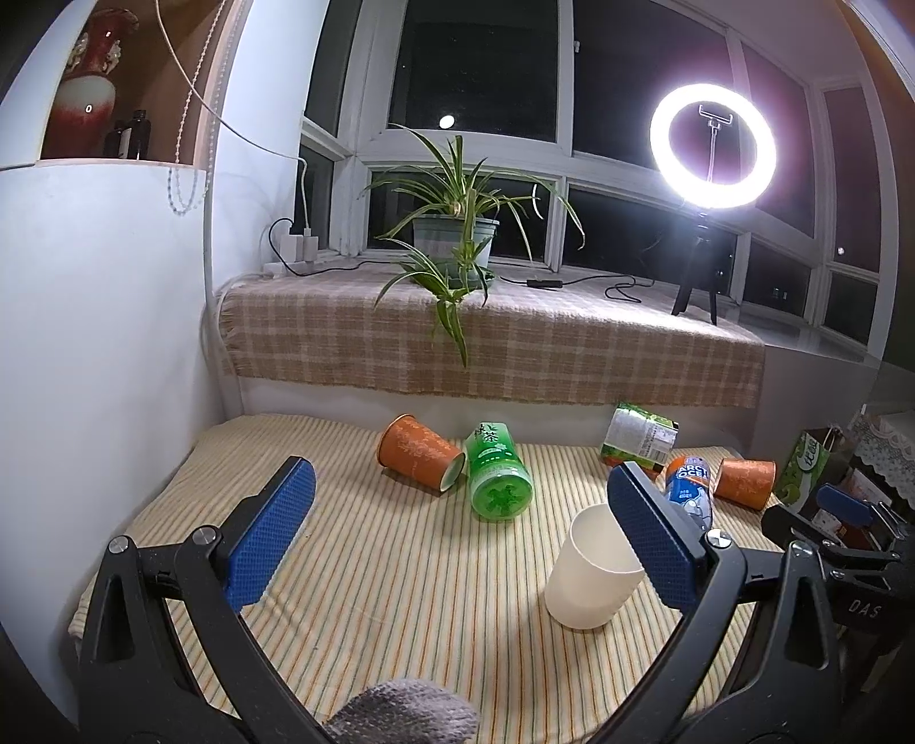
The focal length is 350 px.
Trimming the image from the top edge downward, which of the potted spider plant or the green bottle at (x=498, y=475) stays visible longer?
the green bottle

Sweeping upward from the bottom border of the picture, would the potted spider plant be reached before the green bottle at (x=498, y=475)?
no

